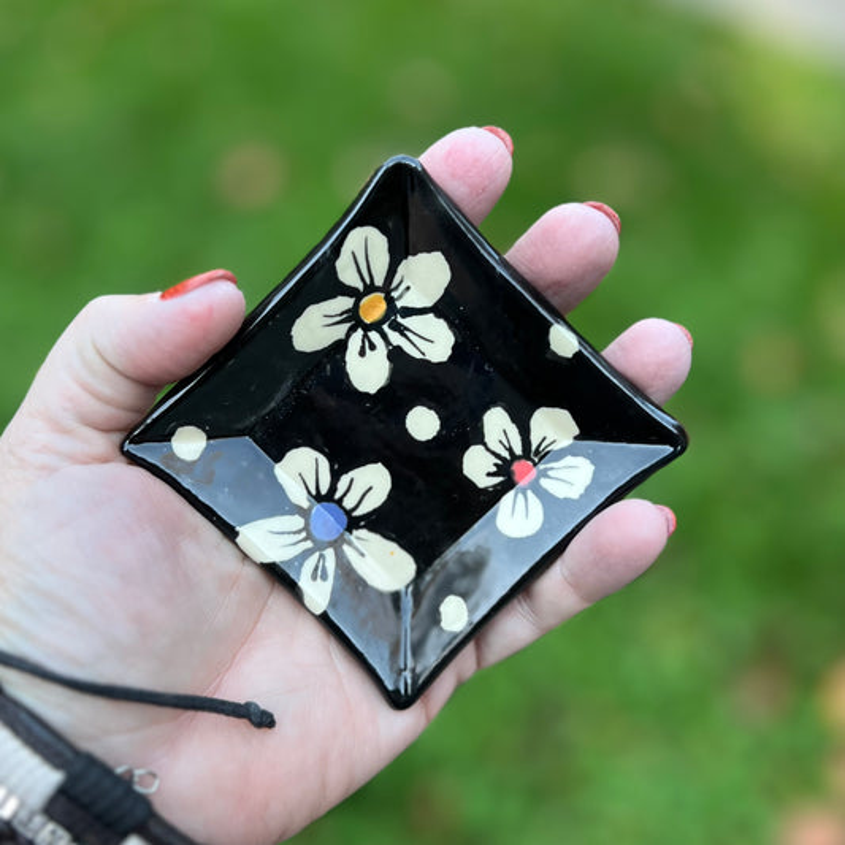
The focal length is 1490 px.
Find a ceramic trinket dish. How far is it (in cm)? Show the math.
Position in the image: (405, 433)
Opposite edges: (129, 457), (642, 395)
Size in the image = √((642 - 129)² + (457 - 395)²) = 517 px
Physical size ≈ 9.6 cm
Distance = focal length · physical size / size in the image = 1490 · 9.6 / 517 = 27.7 cm
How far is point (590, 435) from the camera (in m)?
0.276
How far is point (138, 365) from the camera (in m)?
0.257
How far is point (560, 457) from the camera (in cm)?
27.8
